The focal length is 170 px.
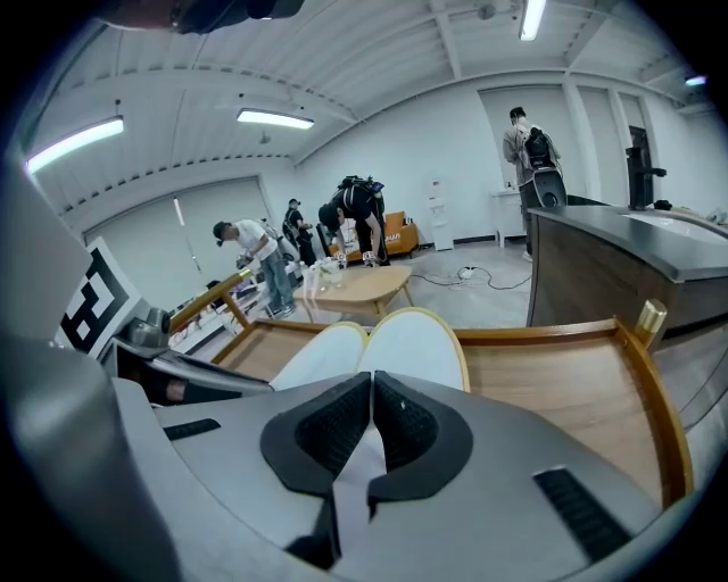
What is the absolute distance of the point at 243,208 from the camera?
111.41 inches

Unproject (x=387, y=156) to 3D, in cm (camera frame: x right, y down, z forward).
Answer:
(27.6, -241.1, 262.1)

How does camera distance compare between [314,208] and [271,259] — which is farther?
[314,208]

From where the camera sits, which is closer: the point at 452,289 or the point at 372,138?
the point at 452,289

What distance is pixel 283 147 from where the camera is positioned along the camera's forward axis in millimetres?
2747

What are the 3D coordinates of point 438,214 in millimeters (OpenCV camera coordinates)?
(1048, -1205, 2486)

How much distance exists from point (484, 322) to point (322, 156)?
165.33 inches

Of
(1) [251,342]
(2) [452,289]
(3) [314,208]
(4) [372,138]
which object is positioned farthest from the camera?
(3) [314,208]

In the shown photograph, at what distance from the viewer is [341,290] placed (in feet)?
3.602

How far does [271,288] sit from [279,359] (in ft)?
7.808

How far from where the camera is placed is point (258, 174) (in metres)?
2.840

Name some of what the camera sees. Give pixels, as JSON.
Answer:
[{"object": "dark counter", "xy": [620, 267]}]

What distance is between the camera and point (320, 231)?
3.445 m

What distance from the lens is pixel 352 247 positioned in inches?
132.30

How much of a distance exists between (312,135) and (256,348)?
4.237 metres

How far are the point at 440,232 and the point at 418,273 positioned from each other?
99.4cm

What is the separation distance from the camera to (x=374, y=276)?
1.126m

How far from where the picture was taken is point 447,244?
2.663m
